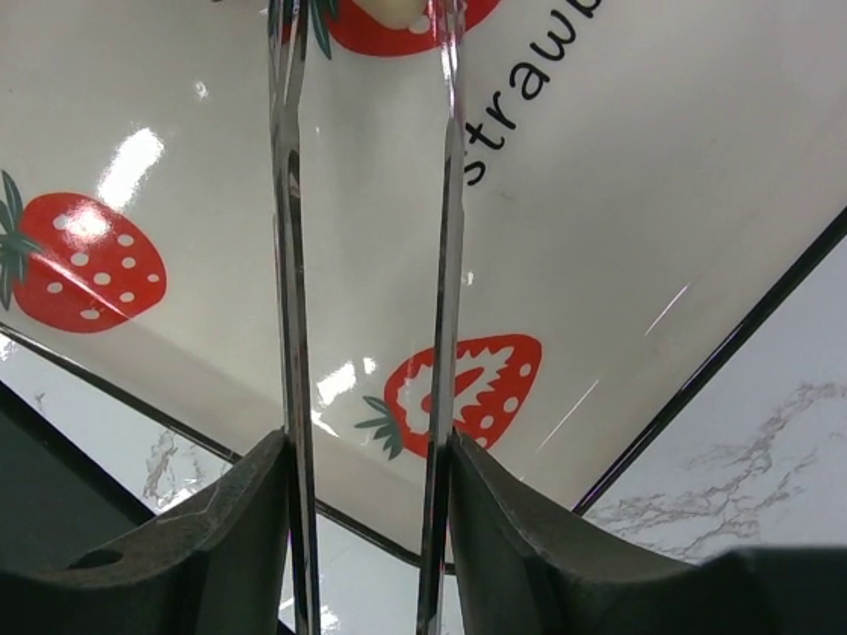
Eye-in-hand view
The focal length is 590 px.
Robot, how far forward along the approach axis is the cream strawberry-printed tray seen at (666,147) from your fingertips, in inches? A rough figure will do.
roughly 3 inches
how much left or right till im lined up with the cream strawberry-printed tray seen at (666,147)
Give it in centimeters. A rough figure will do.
9 centimeters right
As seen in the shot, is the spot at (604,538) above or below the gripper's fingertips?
below
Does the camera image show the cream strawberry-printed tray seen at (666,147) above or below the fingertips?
above
